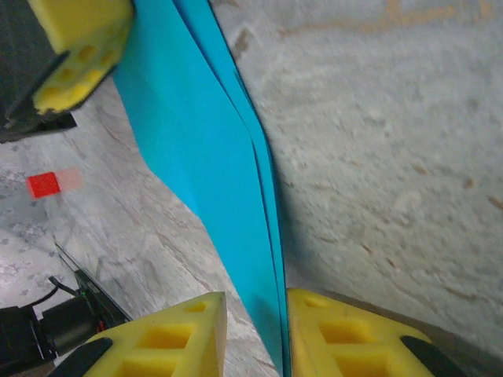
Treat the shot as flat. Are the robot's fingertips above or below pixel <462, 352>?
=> Above.
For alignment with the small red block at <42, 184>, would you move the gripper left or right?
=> Left.
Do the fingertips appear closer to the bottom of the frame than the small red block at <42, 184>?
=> Yes.
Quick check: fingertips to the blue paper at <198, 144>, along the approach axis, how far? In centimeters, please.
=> Around 5.2 centimeters.
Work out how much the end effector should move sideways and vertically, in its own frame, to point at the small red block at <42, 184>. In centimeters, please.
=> 28.0 centimeters to the left, then 9.7 centimeters down.
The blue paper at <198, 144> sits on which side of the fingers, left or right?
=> Left.
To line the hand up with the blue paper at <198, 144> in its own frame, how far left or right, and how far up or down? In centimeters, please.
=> 2.3 centimeters to the left, then 3.5 centimeters up.
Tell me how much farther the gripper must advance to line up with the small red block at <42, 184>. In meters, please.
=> Around 0.302 meters.
